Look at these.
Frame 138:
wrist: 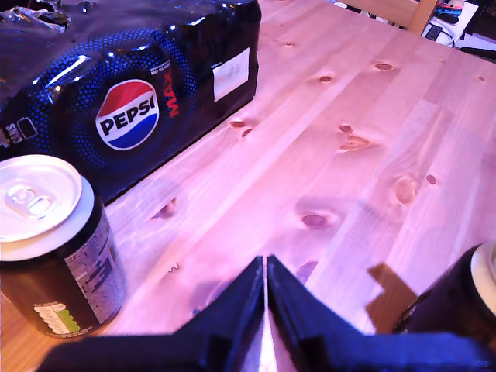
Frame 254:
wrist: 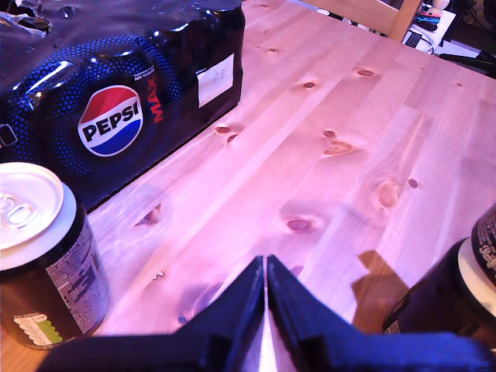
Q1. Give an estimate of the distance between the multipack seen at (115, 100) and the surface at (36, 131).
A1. 64mm.

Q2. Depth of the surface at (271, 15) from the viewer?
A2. 635mm.

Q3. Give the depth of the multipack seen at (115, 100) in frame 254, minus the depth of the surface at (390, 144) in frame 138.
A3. -138mm.

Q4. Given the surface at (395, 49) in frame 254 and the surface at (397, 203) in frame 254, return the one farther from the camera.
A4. The surface at (395, 49) in frame 254.

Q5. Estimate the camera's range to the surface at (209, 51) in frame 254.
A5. 339mm.

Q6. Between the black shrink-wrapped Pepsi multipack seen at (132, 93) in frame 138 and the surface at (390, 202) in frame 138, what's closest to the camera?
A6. The black shrink-wrapped Pepsi multipack seen at (132, 93) in frame 138.

